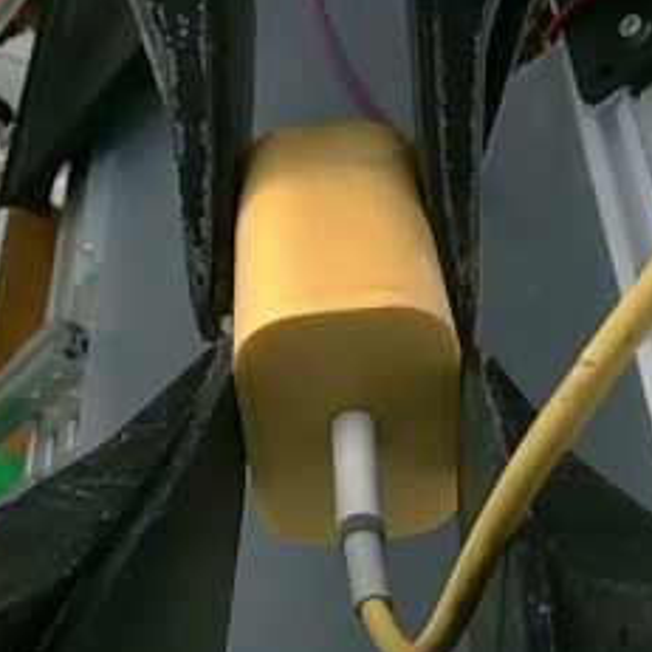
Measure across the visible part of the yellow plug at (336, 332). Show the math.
Real span ≈ 2.5 cm
Opposite edges: (234, 344), (450, 320)
Span in the image = √((450 − 234)² + (344 − 320)²) = 217 px
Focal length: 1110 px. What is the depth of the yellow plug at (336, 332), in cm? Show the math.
Distance from the camera = focal length × real span ÷ span in the image = 1110 × 2.5 ÷ 217 = 12.8 cm
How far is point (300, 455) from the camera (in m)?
0.138
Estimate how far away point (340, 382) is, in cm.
13.2
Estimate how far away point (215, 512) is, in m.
0.119
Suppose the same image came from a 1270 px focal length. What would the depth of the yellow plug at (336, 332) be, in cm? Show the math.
Distance from the camera = focal length × real span ÷ span in the image = 1270 × 2.5 ÷ 217 = 14.6 cm
